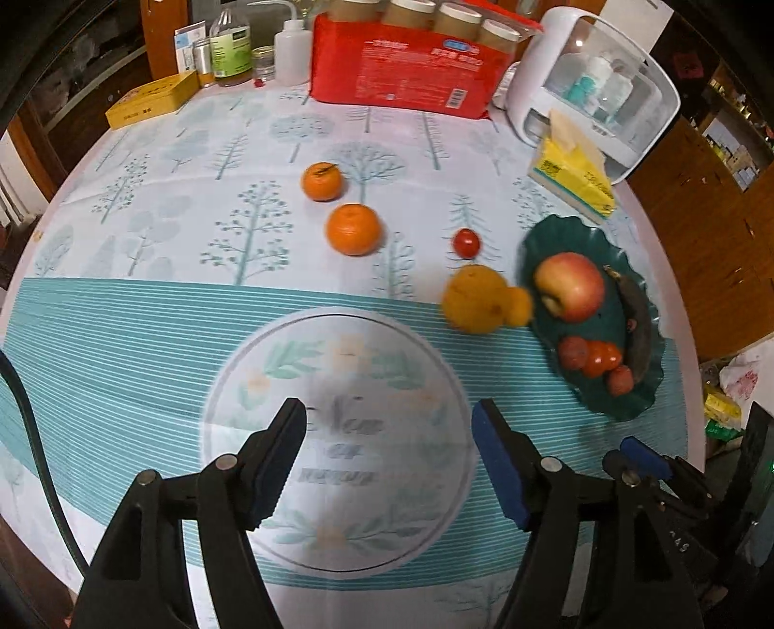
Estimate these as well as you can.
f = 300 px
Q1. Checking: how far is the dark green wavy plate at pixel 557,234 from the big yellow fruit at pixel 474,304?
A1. 18.4 cm

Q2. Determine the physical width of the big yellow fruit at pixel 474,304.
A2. I'd estimate 4.8 cm.

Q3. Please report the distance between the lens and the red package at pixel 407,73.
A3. Looks like 29.7 cm.

